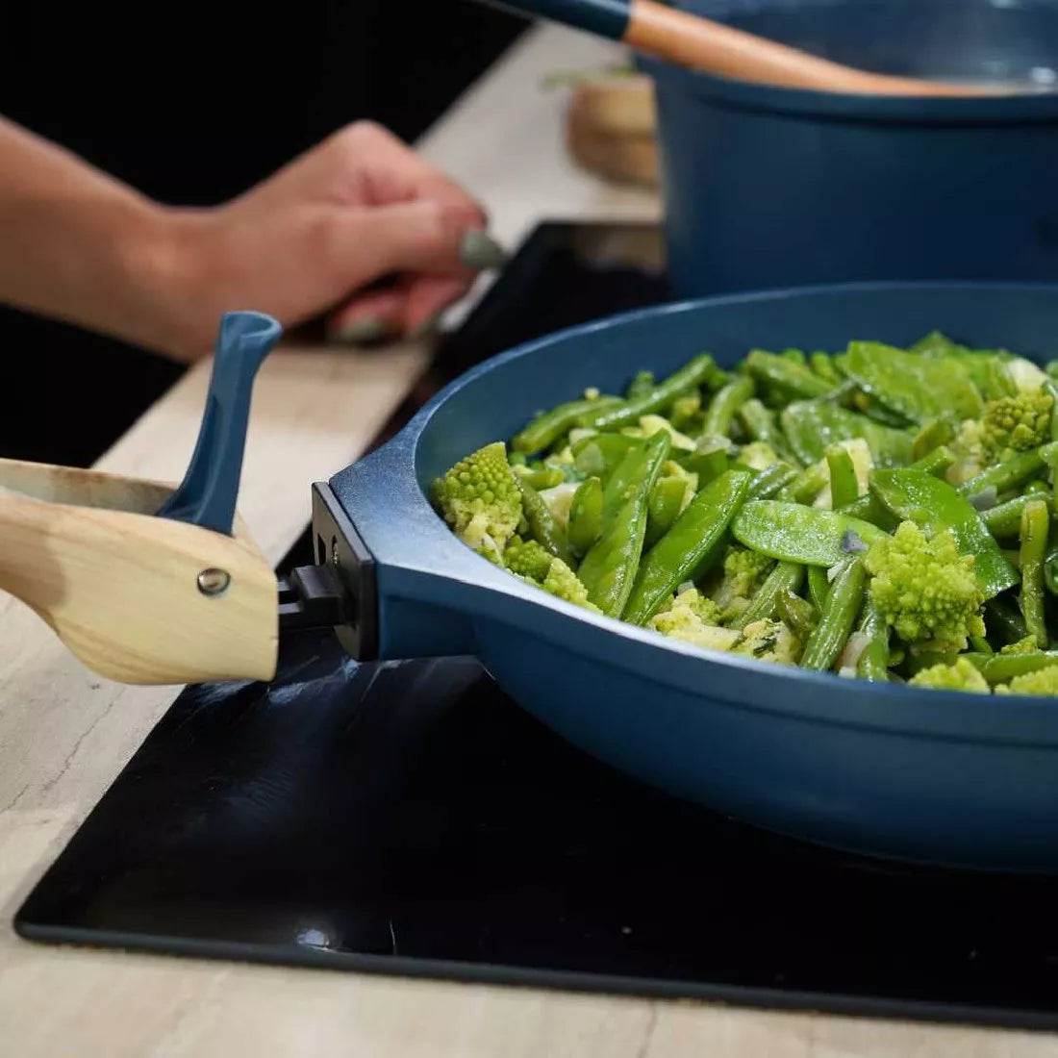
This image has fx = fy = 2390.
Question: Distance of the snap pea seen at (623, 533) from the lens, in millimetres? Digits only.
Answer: 718

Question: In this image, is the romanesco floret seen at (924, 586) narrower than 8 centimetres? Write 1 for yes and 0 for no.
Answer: 1

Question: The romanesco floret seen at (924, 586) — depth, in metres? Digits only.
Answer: 0.646

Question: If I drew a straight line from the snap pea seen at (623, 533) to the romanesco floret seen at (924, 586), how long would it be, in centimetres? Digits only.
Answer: 10.8

